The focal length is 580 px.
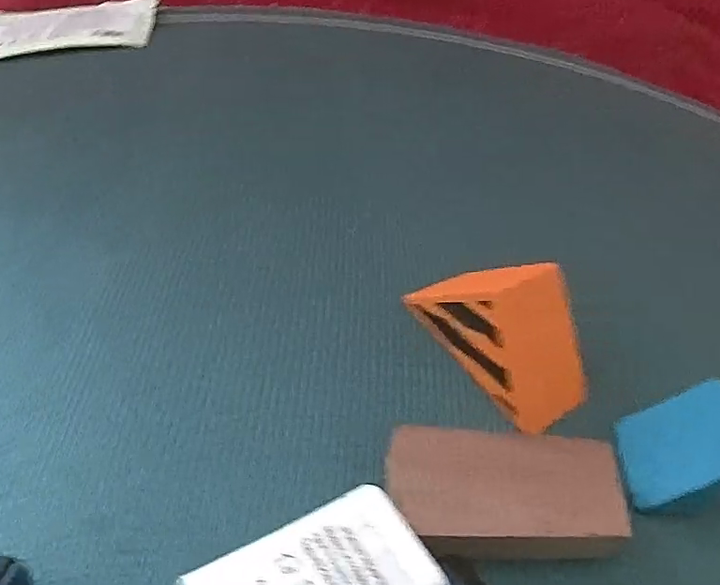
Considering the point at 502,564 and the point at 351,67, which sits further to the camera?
the point at 351,67

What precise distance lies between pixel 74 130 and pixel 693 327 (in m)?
0.282

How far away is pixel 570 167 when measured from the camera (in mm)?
286

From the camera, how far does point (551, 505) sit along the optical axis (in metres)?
0.121

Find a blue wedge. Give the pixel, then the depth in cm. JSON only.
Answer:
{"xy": [684, 450], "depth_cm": 14.0}

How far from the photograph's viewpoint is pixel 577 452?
0.438 ft

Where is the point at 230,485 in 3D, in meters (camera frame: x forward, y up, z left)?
(0.125, -0.044, 0.029)

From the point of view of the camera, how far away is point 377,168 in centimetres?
24.4

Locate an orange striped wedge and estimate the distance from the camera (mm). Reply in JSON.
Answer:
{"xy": [511, 347], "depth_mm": 149}

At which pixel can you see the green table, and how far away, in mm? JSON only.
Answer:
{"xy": [89, 309], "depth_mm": 159}

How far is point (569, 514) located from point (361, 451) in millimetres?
53

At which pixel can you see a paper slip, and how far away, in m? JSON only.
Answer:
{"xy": [61, 33], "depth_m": 0.339}

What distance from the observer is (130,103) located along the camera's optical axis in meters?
0.267

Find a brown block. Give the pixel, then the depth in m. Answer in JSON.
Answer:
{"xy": [506, 497], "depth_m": 0.121}

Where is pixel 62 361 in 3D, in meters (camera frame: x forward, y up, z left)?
(0.143, -0.017, 0.081)

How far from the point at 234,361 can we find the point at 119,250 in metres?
0.063

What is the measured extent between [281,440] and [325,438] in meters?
0.011

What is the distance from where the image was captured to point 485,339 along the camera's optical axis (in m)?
0.154

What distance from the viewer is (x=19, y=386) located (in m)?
0.134

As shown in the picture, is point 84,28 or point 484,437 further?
point 84,28

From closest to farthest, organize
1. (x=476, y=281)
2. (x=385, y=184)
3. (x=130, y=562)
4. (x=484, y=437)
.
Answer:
(x=130, y=562)
(x=484, y=437)
(x=476, y=281)
(x=385, y=184)

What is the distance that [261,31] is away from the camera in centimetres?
37.3
